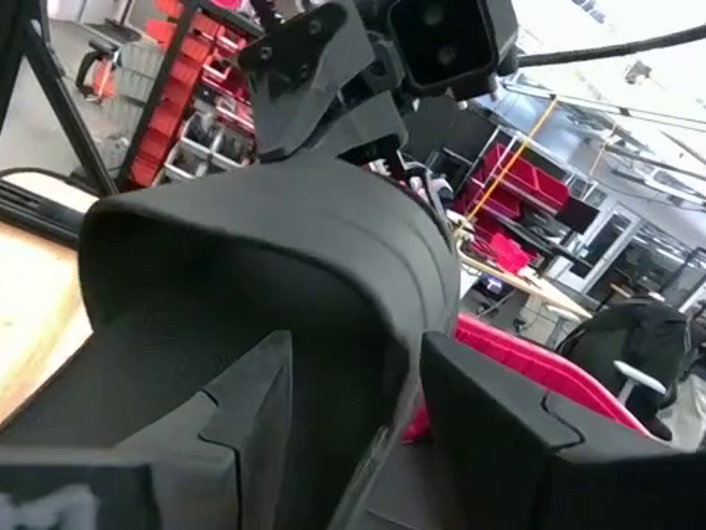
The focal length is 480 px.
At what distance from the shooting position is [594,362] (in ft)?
8.59

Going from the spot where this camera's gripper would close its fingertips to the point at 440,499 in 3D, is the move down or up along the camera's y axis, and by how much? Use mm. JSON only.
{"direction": "down", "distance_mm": 184}

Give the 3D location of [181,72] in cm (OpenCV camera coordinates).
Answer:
(-76.2, -85.3, 204.0)

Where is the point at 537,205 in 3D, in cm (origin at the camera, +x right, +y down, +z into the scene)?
(148.8, -48.4, 400.4)

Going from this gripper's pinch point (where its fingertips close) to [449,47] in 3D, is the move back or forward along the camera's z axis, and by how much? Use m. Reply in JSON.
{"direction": "forward", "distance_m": 0.115}

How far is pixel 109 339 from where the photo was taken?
14.3 cm

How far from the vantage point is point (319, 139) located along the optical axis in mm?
193

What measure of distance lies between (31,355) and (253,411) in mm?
455

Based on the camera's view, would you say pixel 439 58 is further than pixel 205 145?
No

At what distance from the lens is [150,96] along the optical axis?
6.917ft

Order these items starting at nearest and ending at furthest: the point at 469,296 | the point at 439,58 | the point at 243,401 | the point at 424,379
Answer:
the point at 243,401, the point at 424,379, the point at 439,58, the point at 469,296

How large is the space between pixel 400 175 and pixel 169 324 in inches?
6.22

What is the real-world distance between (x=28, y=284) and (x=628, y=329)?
9.019ft

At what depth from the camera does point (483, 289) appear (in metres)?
3.86

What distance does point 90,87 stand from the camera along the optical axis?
3.36 m

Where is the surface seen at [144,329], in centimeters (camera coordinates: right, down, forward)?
(-6.6, 2.0, 14.5)

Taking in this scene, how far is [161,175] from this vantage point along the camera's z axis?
6.699ft

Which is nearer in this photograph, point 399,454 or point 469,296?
point 399,454

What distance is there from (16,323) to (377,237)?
45.9cm

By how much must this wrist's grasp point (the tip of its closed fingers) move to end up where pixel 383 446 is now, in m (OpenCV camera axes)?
(0.007, 0.026, 0.007)

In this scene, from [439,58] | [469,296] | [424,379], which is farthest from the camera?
[469,296]

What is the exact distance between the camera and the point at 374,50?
0.23 meters

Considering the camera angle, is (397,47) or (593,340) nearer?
(397,47)

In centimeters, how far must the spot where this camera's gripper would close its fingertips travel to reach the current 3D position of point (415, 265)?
3.0

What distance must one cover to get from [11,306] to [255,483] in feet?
1.64

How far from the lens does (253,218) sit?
11.6 cm

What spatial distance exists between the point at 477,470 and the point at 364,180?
0.10m
